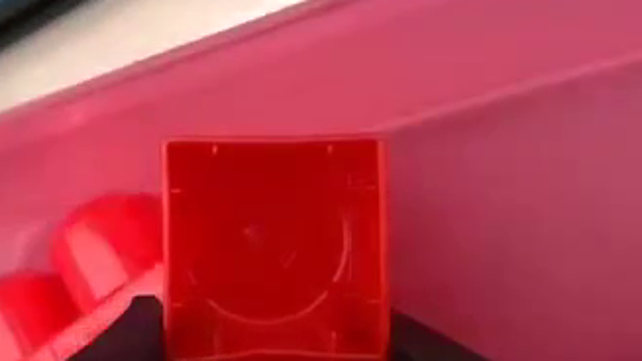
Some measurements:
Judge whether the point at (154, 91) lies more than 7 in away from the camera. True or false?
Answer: false
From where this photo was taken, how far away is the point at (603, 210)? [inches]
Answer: 4.8 in
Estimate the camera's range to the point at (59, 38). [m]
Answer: 0.145 m
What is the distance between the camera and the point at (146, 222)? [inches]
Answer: 4.5 in
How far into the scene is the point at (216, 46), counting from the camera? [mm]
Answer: 135 mm
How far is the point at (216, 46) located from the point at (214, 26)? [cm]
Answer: 0.9 cm
